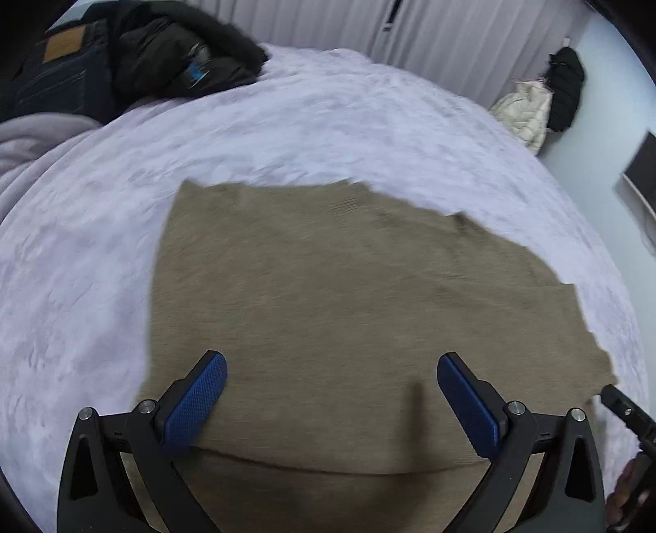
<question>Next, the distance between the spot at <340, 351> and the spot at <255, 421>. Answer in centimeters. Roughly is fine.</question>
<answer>6 cm</answer>
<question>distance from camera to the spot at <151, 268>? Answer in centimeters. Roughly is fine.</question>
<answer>15 cm</answer>
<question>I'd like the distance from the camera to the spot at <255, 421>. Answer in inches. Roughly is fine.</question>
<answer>4 in</answer>
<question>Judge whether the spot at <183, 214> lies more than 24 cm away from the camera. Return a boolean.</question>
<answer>false</answer>
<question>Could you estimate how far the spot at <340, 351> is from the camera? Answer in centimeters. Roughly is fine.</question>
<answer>15 cm</answer>
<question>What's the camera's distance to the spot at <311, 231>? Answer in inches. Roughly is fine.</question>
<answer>7 in</answer>
